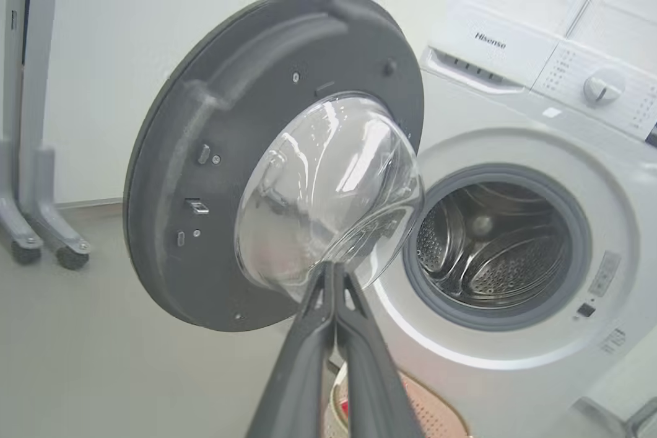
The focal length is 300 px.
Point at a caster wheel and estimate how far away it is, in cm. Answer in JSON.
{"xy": [73, 261], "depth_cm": 58.7}
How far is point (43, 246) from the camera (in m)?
0.58
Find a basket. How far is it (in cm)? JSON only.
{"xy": [444, 429], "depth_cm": 60.6}
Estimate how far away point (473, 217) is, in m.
0.88
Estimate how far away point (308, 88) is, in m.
0.28
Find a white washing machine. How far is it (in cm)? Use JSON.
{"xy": [514, 311], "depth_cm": 59.7}
